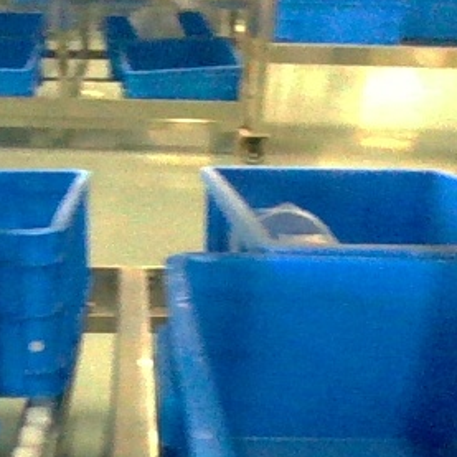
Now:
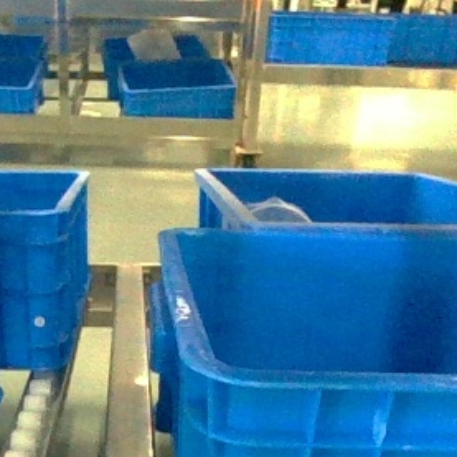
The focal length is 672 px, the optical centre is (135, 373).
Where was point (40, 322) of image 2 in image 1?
[37, 347]
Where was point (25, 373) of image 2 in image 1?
[21, 401]
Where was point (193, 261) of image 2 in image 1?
[202, 289]
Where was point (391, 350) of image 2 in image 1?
[416, 381]
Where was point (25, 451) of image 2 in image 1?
out of view
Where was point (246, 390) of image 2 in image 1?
out of view
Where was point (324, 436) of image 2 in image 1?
out of view
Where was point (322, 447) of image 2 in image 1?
out of view
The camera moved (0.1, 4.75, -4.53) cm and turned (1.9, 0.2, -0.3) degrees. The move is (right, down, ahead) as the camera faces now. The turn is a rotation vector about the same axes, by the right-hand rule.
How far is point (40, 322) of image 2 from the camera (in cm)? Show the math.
Match in image 1: (37, 347)
Lens distortion: small
Without the rotation = (37, 347) rotated by (-1.9, -0.2, 0.3) degrees = (35, 369)
Disparity in y = 369 - 322 = 47 px
Pixels from centre = 369 - 373 = -4 px
Depth = (focal length · move down - pixels from centre · move ahead) / disparity = (672 · 4.75 - (-4) · (-4.53)) / 47 = (3192 - 18.12) / 47 = 3173.88 / 47 = 67.5 cm
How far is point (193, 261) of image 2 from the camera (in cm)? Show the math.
Match in image 1: (202, 289)
Lens distortion: small
Without the rotation = (202, 289) rotated by (-1.9, -0.2, 0.3) degrees = (200, 312)
Disparity in y = 312 - 261 = 51 px
Pixels from centre = 312 - 373 = -61 px
Depth = (focal length · move down - pixels from centre · move ahead) / disparity = (672 · 4.75 - (-61) · (-4.53)) / 51 = (3192 - 276.33) / 51 = 2915.67 / 51 = 57.2 cm
